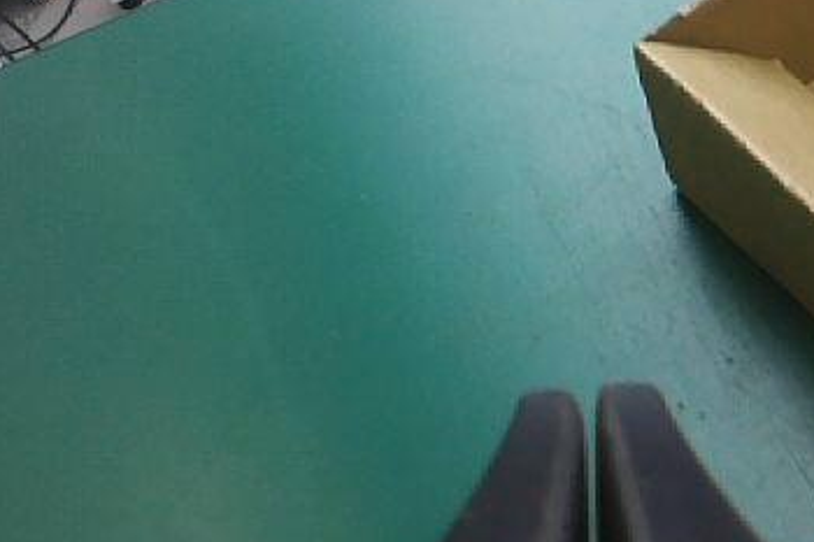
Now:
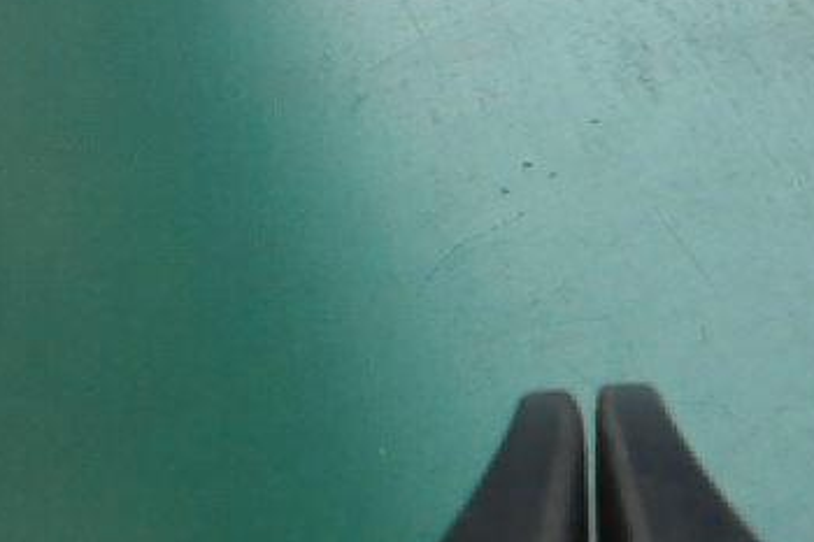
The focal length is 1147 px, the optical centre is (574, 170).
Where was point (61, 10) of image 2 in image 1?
[276, 245]
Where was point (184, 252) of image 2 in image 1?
[423, 497]
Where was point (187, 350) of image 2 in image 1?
out of view
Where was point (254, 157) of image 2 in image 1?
[460, 400]
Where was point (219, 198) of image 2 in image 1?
[440, 443]
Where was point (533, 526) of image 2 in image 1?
on the gripper
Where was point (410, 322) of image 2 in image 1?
out of view
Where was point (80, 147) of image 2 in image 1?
[321, 392]
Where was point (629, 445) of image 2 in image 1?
on the gripper
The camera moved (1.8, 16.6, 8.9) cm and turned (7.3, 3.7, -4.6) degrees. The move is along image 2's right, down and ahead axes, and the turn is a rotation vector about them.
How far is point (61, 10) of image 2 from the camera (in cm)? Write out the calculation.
Same point in image 1: (276, 245)
Lens distortion: small
Without the rotation = (276, 245) rotated by (-7.3, -3.7, 4.6) degrees = (179, 368)
Parallax in y = 368 - 10 = 358 px
Pixels from centre = 368 - 170 = 198 px
Depth = (focal length * move down - pixels from centre * move ahead) / parallax = (1147 * 16.6 - 198 * 8.9) / 358 = (19040.2 - 1762.2) / 358 = 17278 / 358 = 48.3 cm
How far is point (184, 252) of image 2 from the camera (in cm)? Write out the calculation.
Same point in image 1: (423, 497)
Lens distortion: small
Without the rotation = (423, 497) rotated by (-7.3, -3.7, 4.6) degrees = (305, 649)
Parallax in y = 649 - 252 = 397 px
Pixels from centre = 649 - 170 = 479 px
Depth = (focal length * move down - pixels from centre * move ahead) / parallax = (1147 * 16.6 - 479 * 8.9) / 397 = (19040.2 - 4263.1) / 397 = 14777.1 / 397 = 37.2 cm
